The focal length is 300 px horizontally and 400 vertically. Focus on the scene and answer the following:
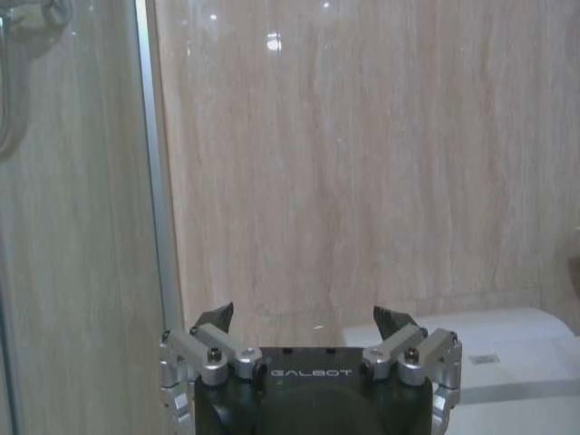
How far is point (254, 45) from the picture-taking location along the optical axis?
644 millimetres

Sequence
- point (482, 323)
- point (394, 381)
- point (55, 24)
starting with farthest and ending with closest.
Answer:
point (55, 24) → point (482, 323) → point (394, 381)

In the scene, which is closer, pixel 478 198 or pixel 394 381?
pixel 394 381

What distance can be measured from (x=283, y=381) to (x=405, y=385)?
0.05 metres

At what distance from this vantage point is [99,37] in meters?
0.62

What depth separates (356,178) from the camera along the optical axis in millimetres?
652

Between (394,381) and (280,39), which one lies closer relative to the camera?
(394,381)

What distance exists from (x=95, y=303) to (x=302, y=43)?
625mm

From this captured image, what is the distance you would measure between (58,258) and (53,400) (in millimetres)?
246

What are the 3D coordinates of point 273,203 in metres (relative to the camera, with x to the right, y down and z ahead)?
(-0.048, -0.033, 0.659)

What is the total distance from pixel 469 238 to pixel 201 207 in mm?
606

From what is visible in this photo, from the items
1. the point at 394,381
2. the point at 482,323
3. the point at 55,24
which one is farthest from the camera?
the point at 55,24

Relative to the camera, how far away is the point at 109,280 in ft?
2.12

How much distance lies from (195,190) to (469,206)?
61.6 cm

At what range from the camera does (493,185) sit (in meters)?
0.65

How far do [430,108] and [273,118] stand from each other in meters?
0.35

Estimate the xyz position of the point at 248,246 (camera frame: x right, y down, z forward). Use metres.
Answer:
(-0.104, 0.040, 0.665)

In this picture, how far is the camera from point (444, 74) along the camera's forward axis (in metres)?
0.64

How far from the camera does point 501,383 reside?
40.3cm

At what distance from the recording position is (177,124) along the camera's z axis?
0.66 metres

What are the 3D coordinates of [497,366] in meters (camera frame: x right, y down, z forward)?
(0.294, 0.156, 0.425)

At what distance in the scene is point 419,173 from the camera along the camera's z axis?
649mm

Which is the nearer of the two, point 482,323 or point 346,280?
point 482,323
